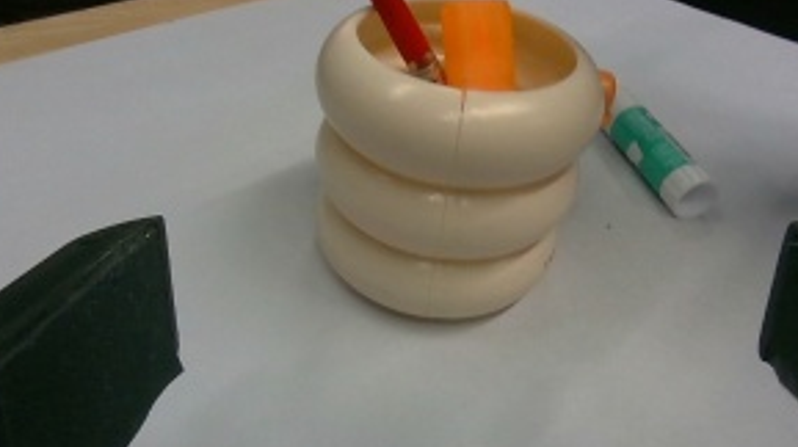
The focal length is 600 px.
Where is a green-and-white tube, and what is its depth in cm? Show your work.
Position in the image: (655, 147)
Edge pixels: (642, 176), (679, 144)
Span in the image = √((679 - 642)² + (176 - 144)²) = 49 px
Real span ≈ 2.5 cm
Distance = focal length · real span / span in the image = 600 · 2.5 / 49 = 30.6 cm
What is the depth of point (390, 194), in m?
0.203
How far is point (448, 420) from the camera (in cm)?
20.8
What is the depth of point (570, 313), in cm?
25.3
